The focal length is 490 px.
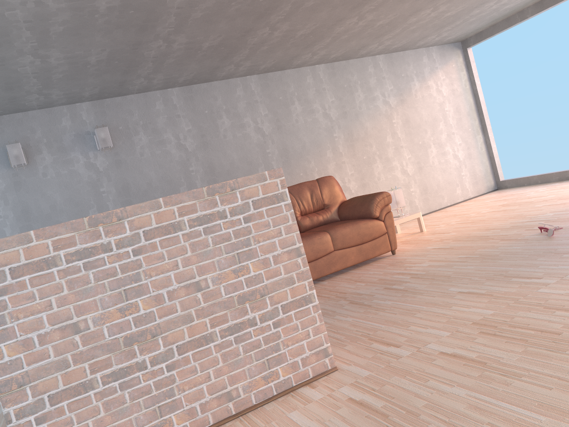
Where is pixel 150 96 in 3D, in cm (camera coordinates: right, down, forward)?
(-158, -138, 583)

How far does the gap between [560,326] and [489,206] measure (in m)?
4.52

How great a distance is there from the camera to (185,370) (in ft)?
7.12

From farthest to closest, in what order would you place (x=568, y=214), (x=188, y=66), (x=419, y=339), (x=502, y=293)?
1. (x=188, y=66)
2. (x=568, y=214)
3. (x=502, y=293)
4. (x=419, y=339)

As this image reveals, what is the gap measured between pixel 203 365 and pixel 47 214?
12.6ft

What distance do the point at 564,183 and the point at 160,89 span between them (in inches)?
215

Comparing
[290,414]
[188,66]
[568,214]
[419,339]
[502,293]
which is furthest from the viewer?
[188,66]

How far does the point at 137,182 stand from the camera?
570 centimetres

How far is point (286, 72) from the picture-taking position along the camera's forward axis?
6.60 meters

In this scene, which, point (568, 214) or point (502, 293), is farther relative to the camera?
point (568, 214)

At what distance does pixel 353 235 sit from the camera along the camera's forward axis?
480cm

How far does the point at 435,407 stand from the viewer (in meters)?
1.87

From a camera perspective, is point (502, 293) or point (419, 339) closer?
point (419, 339)

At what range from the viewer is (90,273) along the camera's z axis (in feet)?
6.69

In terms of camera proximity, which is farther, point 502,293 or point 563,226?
point 563,226

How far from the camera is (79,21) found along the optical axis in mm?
3478

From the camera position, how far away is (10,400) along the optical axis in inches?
74.5

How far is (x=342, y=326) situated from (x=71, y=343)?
1718 mm

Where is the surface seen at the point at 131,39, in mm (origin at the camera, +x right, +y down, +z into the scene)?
(-1263, -1437, 4064)

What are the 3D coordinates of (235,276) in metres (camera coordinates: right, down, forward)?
(-0.23, 0.29, 2.30)

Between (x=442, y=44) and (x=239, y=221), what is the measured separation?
21.7ft

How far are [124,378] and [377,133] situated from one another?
5775mm

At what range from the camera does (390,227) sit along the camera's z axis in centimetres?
500
